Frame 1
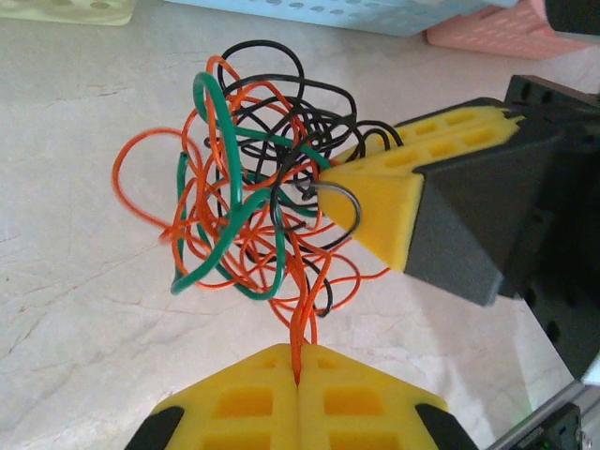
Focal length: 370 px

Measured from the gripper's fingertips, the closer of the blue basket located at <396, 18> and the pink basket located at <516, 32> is the blue basket.
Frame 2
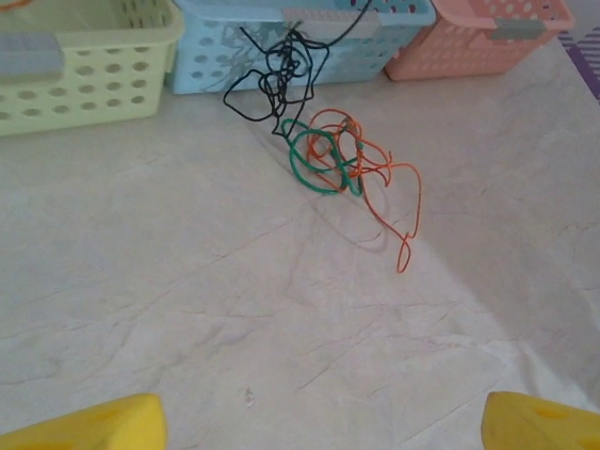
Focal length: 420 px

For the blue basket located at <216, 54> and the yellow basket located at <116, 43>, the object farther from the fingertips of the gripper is the blue basket.
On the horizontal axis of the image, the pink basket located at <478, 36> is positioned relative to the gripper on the right.
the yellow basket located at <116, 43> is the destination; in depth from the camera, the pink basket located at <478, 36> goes closer
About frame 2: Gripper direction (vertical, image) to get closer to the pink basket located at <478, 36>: up.
